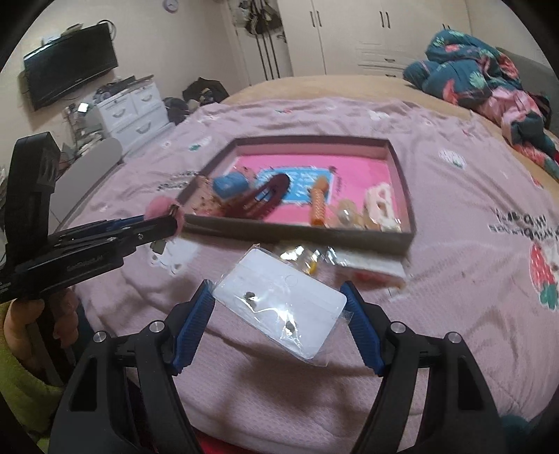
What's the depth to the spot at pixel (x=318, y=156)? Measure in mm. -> 370
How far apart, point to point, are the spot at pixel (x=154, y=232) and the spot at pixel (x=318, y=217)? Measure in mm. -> 171
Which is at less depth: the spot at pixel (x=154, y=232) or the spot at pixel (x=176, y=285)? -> spot at pixel (x=154, y=232)
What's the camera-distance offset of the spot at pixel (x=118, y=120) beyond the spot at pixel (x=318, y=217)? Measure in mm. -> 726
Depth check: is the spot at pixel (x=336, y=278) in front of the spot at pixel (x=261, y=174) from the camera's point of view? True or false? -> True.
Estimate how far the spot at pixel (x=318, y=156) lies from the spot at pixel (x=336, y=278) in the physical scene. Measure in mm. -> 249
